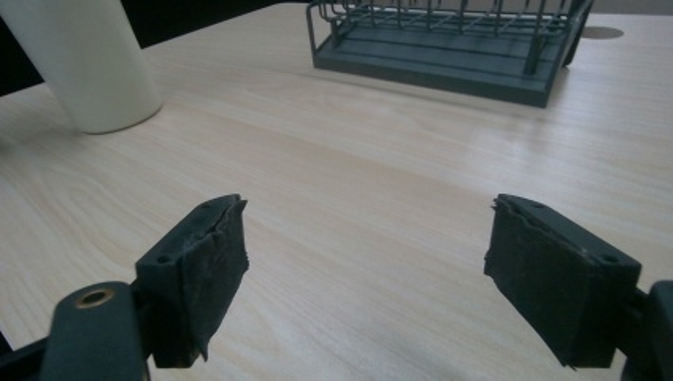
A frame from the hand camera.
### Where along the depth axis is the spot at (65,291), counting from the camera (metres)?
The depth is 0.17 m.

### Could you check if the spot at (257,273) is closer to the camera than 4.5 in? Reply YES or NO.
NO.

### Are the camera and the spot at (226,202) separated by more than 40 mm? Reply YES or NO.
YES.

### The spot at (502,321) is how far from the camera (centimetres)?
It's 14 cm away.

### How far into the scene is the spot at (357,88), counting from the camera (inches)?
It's 13 in away.

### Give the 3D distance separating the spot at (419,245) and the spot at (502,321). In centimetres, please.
Estimated: 5 cm.

